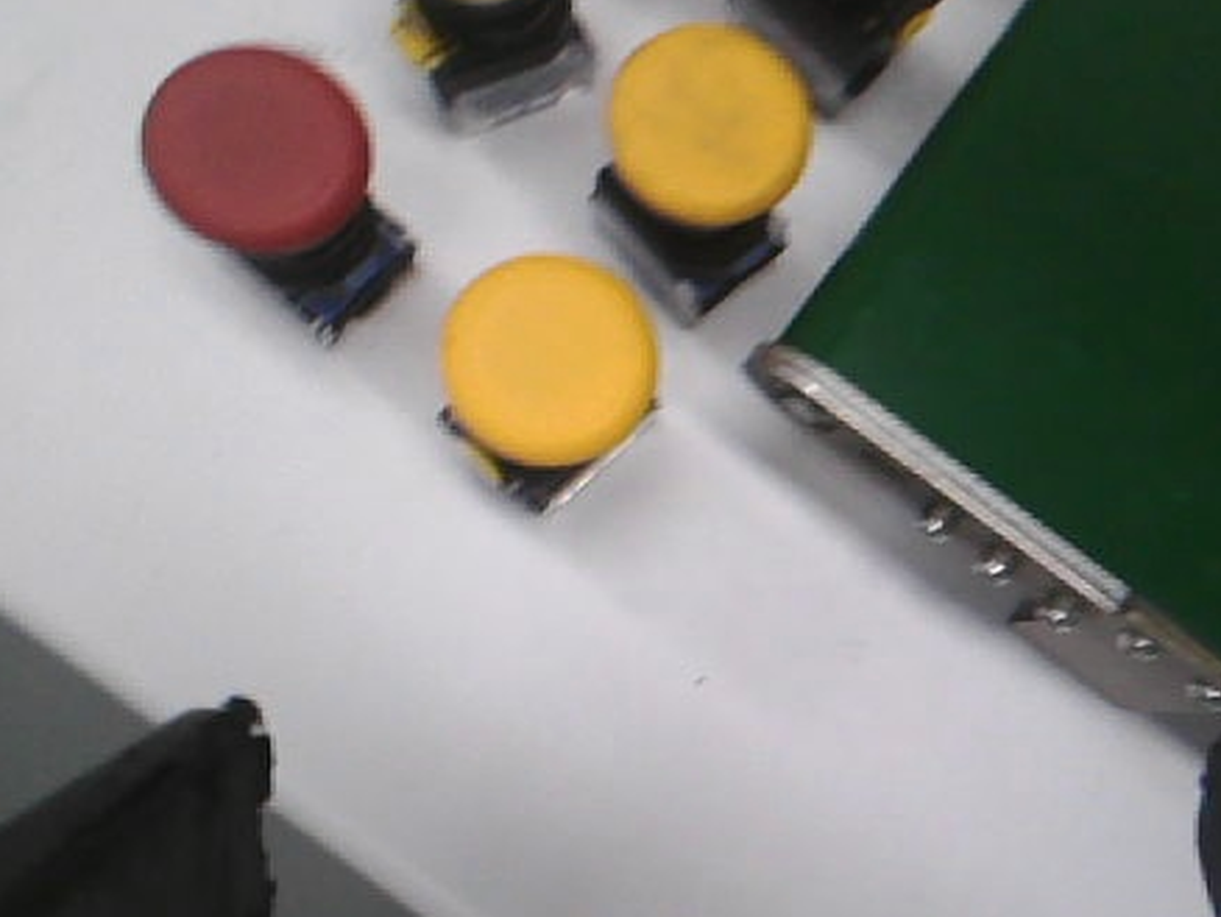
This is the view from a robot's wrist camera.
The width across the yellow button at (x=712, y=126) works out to 3.7 centimeters.
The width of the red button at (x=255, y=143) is 3.8 centimeters.
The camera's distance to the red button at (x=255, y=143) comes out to 23.8 centimeters.
